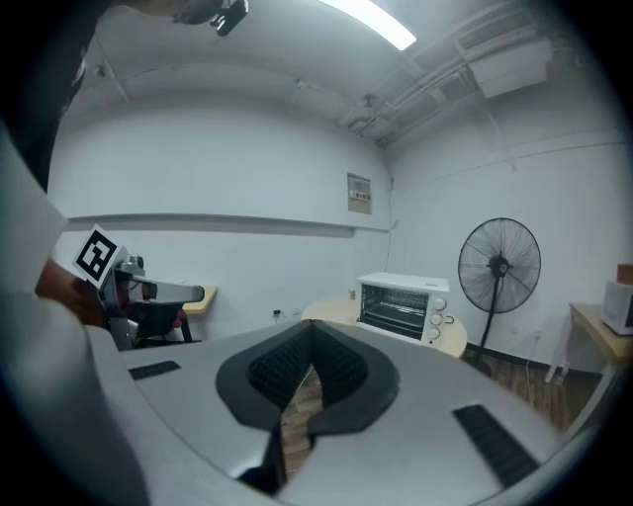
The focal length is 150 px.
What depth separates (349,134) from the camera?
6.425 ft

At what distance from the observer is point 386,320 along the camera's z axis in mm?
665

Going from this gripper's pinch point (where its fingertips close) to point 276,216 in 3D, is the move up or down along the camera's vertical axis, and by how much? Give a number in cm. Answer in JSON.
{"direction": "up", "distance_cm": 40.6}

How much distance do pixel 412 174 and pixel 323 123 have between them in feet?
5.007

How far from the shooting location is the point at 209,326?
137.1 cm

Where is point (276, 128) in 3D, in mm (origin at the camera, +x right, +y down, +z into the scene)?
(-465, -1480, 1492)

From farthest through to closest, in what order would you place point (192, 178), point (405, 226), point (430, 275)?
point (405, 226)
point (430, 275)
point (192, 178)

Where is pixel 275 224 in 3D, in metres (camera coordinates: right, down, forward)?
(-0.456, -0.295, 1.688)

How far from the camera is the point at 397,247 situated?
2.153 meters

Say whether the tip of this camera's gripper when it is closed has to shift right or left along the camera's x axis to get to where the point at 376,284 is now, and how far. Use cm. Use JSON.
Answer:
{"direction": "right", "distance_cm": 29.8}

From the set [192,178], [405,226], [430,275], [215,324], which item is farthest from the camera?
[405,226]

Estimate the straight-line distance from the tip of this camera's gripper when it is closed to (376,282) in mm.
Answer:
636

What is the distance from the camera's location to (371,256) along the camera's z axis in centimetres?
217.8

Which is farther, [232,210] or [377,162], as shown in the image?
[377,162]

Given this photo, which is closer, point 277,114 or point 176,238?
point 176,238

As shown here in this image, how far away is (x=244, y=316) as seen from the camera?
154.4 cm

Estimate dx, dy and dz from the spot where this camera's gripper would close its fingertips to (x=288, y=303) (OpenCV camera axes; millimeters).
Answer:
(-317, 611, 1652)

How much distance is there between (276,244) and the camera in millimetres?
1696

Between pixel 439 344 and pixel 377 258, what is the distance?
1851mm

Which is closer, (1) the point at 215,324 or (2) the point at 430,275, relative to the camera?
(1) the point at 215,324

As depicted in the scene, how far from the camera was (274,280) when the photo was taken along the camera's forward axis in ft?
5.540

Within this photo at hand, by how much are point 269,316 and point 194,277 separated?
96.3cm

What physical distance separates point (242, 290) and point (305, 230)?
3.332ft

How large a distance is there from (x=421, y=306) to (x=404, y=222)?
171.9cm

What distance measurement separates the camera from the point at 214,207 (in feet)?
4.180

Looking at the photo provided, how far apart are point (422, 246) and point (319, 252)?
4.671 feet

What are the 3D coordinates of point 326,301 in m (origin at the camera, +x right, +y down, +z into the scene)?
(0.097, 0.410, 1.136)
